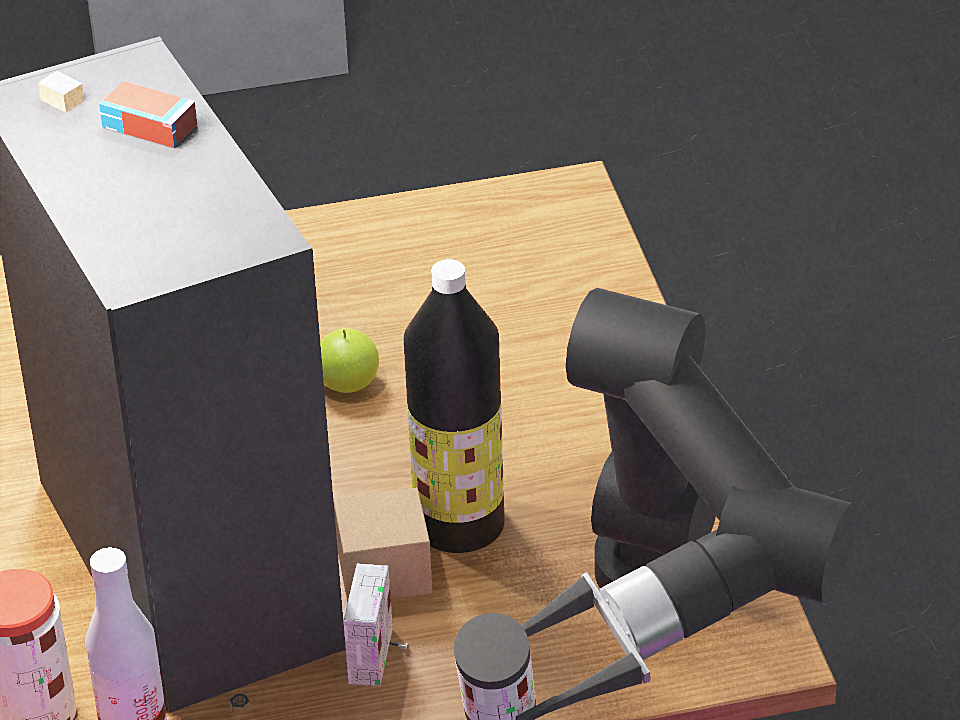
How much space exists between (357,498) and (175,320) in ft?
1.419

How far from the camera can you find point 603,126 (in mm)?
4506

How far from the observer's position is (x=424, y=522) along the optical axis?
104.47 inches

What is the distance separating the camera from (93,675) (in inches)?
96.69

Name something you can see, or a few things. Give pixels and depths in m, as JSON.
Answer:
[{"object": "block", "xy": [61, 91], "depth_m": 2.474}, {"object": "bottle", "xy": [121, 647], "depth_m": 2.424}]

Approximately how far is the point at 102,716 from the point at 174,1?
2.181 meters

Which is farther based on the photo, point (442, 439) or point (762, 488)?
point (442, 439)

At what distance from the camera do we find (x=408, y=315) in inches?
118.06

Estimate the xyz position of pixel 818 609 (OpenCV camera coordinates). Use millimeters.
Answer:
(438, 323, 3667)

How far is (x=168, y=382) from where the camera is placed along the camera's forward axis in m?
2.339

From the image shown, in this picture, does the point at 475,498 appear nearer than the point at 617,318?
No

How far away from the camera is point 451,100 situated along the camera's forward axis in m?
4.573

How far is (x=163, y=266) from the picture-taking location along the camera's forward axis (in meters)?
2.310

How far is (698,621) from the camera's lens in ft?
7.640

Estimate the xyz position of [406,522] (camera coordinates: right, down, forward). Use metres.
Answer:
(-0.069, 0.152, 2.654)

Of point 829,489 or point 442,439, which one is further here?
point 829,489

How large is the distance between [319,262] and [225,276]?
775mm

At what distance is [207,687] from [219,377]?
0.354 meters
